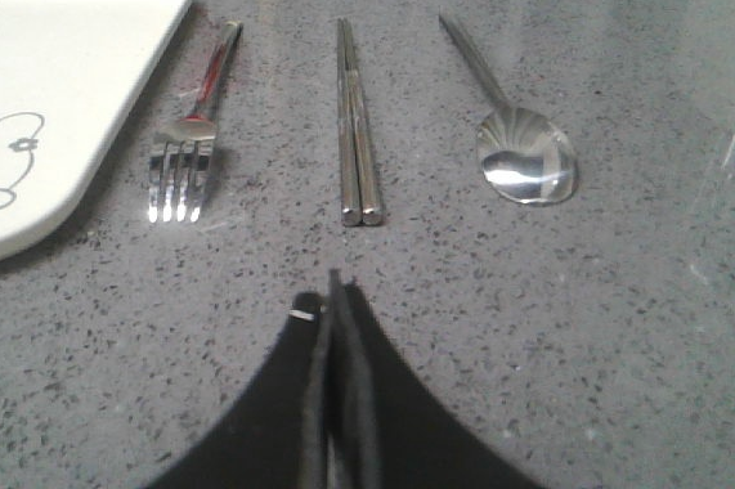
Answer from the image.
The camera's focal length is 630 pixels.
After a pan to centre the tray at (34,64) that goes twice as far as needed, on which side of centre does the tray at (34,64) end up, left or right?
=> Right
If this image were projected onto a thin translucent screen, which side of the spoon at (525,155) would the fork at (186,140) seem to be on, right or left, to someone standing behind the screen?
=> Right
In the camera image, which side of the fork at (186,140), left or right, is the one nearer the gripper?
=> Right
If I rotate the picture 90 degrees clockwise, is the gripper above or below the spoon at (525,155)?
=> Above
